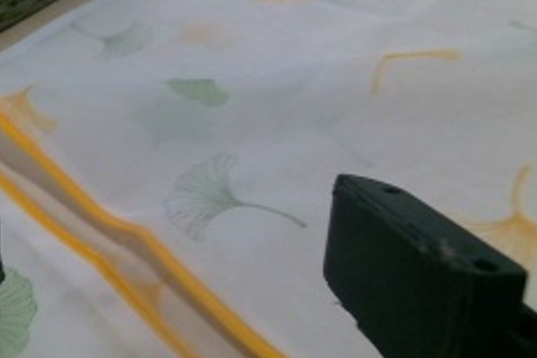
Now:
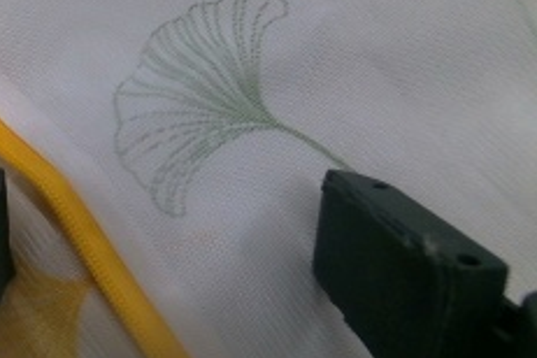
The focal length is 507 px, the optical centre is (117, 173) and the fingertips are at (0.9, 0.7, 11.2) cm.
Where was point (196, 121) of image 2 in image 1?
[204, 205]
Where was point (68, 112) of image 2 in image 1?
[142, 209]
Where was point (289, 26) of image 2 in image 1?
[239, 167]
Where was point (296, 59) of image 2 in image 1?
[244, 180]
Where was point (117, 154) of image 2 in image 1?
[168, 219]
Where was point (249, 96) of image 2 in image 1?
[226, 194]
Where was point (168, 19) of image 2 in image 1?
[184, 172]
